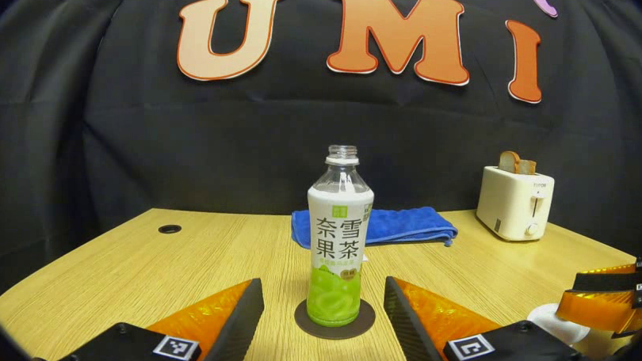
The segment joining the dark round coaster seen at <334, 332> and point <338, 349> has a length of 1.9 cm.
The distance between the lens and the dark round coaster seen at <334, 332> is 16.4 cm.
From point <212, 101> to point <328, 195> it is 35.2 cm.
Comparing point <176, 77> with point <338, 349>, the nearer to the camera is point <338, 349>.
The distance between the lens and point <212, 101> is 38.8 cm.
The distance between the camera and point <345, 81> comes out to 38.2 cm.
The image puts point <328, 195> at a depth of 14.2 cm.
